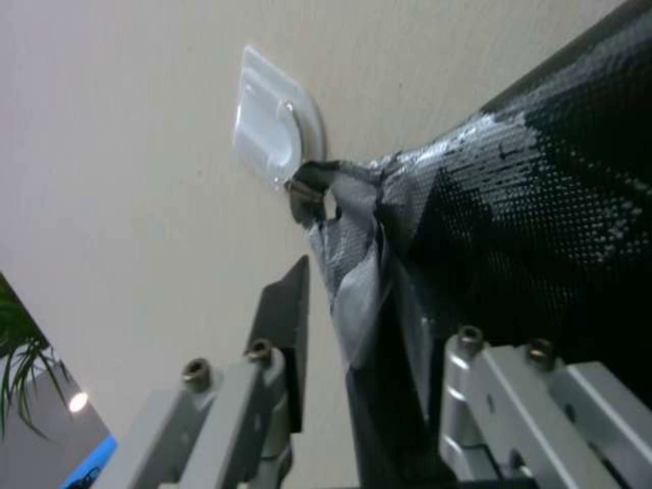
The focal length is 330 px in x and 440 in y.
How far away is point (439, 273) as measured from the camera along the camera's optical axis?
0.363 feet

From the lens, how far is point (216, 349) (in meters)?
0.273

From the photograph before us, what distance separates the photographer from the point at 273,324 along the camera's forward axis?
9.8cm

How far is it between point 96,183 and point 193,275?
13.7 cm

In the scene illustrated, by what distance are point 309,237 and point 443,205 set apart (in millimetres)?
58

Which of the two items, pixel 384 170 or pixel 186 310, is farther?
pixel 186 310

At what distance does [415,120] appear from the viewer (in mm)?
123

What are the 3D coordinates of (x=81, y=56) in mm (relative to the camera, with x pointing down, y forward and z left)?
(-108, 250, 185)

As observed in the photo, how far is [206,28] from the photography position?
17.1 centimetres

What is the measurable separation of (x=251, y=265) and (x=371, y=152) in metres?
0.105

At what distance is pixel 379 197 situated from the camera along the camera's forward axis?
12.0 centimetres

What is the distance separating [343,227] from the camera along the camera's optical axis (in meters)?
0.130

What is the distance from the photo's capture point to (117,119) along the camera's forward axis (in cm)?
24.9

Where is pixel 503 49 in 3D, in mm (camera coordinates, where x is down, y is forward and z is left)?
(-45, 100, -54)

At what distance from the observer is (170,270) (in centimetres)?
27.7

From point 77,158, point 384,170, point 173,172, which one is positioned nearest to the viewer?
point 384,170

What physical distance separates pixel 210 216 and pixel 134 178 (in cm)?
9.0

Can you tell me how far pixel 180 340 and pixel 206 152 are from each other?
16.5 cm

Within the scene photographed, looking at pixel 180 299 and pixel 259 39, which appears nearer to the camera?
pixel 259 39

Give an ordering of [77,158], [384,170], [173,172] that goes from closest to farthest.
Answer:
[384,170] → [173,172] → [77,158]

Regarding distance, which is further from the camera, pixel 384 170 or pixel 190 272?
pixel 190 272

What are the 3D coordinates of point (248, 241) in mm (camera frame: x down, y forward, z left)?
(-2, 205, 48)

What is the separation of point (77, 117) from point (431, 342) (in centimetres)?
33.0
